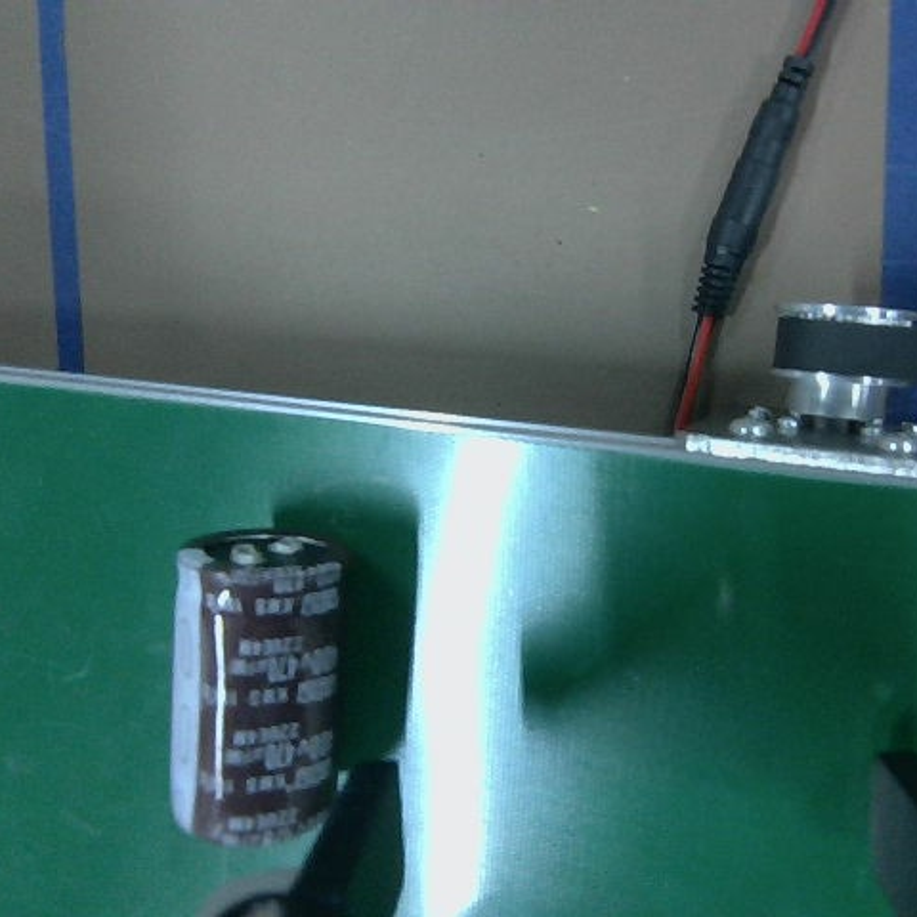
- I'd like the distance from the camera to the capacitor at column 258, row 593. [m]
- 0.160 metres
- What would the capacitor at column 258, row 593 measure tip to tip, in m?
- 0.060 metres
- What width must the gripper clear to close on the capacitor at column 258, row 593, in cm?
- 3.0 centimetres
